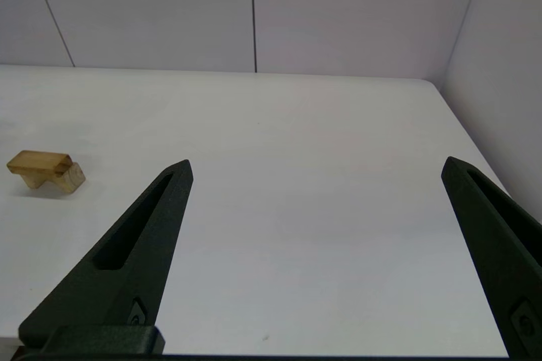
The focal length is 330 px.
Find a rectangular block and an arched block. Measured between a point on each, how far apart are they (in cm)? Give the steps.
Rectangular block: pixel (40, 161), depth ≈ 40.6 cm
Arched block: pixel (67, 180), depth ≈ 41.1 cm
Offset across the image ≈ 4.3 cm
Depth offset = 41.1 − 40.6 = 0.5 cm
Straight-line distance = √(offset across the image² + depth offset²) = √(4.3² + 0.5²) = 4.3 cm
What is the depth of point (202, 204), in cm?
40.9
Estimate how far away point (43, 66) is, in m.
0.71
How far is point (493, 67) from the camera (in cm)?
49.8
